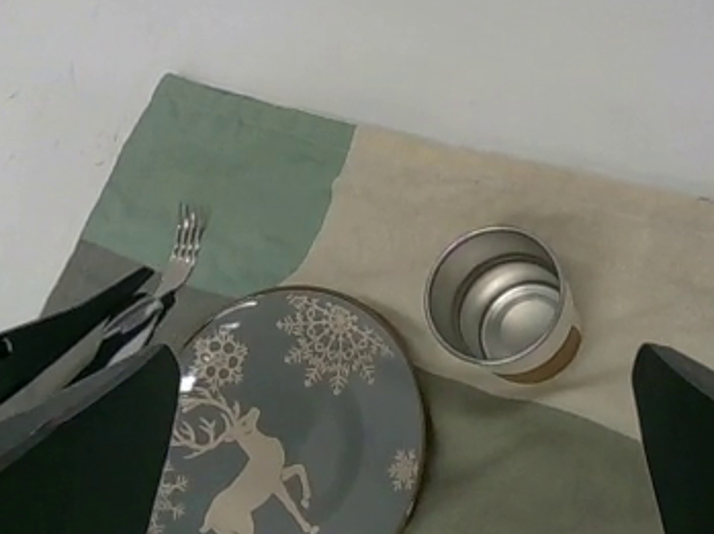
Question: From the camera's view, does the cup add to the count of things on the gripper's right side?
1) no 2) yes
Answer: 2)

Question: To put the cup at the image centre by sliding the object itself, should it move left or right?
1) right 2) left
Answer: 2)

